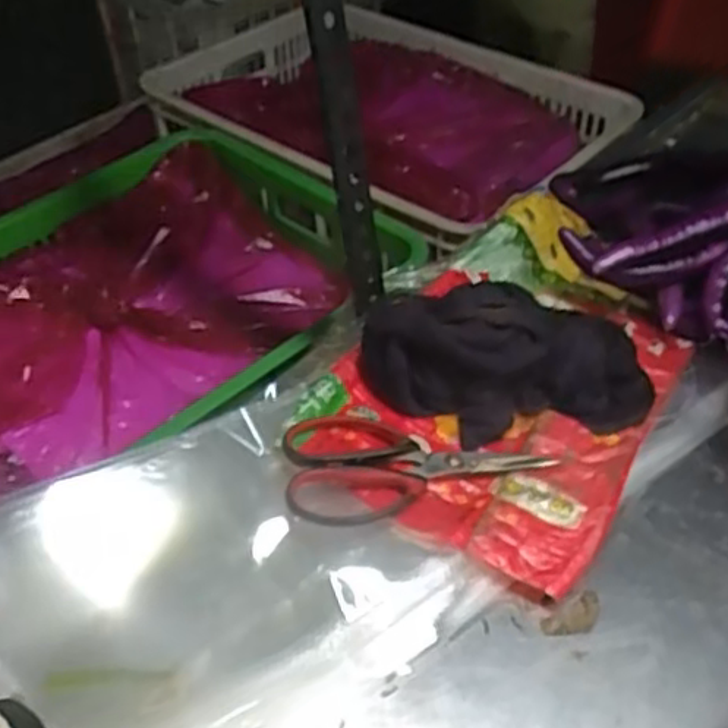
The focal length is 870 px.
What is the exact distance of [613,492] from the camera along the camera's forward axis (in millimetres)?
584

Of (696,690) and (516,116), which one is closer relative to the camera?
(696,690)

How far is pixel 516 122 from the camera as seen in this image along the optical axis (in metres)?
1.199

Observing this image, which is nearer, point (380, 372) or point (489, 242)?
point (380, 372)

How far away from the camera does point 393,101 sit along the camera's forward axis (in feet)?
4.208

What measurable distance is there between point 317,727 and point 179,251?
647 millimetres

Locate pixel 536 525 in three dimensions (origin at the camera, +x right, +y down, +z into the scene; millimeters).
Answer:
(113, 106, 568)

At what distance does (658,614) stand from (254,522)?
0.265m

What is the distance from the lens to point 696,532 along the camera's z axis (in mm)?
585

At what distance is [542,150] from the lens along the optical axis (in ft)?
3.490

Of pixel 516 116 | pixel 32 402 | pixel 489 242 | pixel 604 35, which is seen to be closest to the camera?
pixel 489 242

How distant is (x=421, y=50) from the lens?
1321 mm

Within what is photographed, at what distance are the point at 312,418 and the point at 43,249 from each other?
51.0cm

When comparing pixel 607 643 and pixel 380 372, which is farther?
pixel 380 372

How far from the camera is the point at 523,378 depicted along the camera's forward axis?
2.065ft

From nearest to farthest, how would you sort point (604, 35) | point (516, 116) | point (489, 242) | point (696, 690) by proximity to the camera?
point (696, 690) → point (489, 242) → point (516, 116) → point (604, 35)

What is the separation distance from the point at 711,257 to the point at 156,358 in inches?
20.73

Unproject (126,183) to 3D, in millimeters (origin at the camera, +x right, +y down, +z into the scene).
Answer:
(-292, -222, 1071)

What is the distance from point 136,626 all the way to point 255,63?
105.6 cm

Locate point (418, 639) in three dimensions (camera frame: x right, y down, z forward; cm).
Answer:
(3.3, 16.8, 52.9)

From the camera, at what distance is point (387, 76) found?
129.0cm

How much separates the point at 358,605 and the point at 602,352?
0.885 ft

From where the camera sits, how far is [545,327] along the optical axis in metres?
0.639
